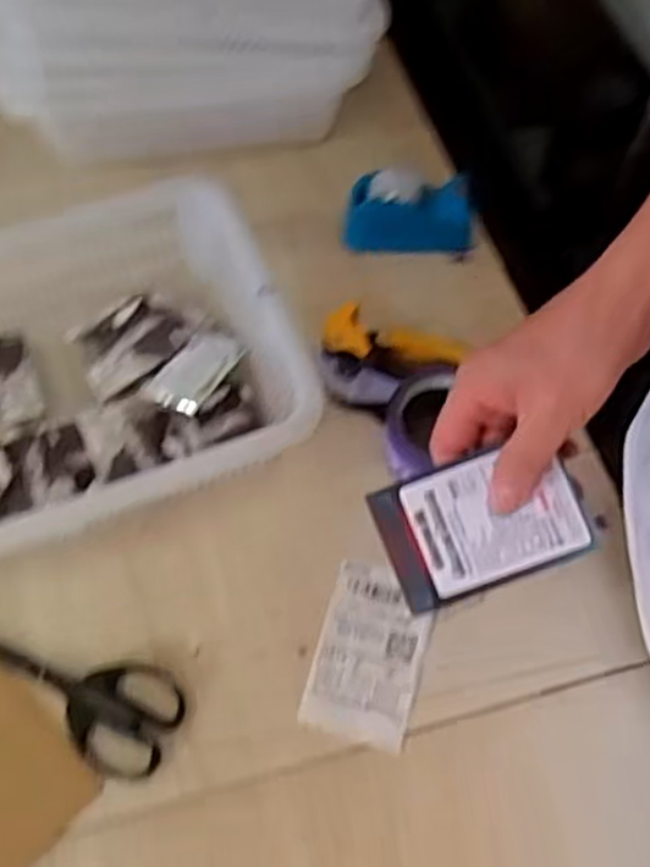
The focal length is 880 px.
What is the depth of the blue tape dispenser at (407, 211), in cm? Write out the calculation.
Opposite edges: (345, 212), (474, 214)
Actual size ≈ 12.0 cm
Size in pixels = √((474 − 345)² + (214 − 212)²) = 129 px
Distance from the camera = focal length × actual size ÷ size in pixels = 880 × 12.0 ÷ 129 = 81.9 cm
